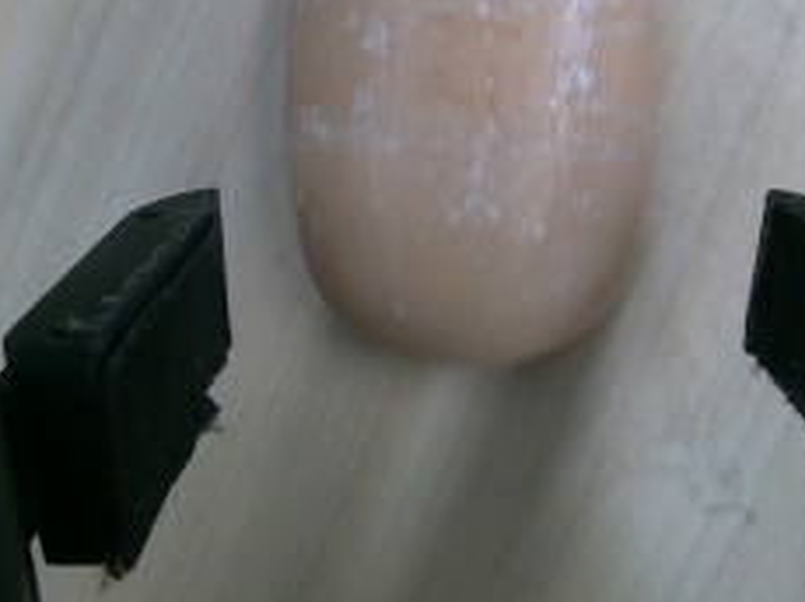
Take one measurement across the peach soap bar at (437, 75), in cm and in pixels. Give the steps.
Physical span ~ 5.7 cm
Endpoints: (290, 67), (657, 87)
Apparent span = sqrt((657 - 290)**2 + (87 - 67)**2) = 368 px
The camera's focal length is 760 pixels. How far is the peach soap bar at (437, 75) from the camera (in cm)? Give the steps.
Distance = focal length * physical span / apparent span = 760 * 5.7 / 368 = 11.8 cm
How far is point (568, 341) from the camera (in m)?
0.12
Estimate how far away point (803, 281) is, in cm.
8.8
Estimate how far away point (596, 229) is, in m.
0.12
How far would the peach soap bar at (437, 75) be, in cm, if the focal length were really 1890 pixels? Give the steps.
Distance = focal length * physical span / apparent span = 1890 * 5.7 / 368 = 29.3 cm
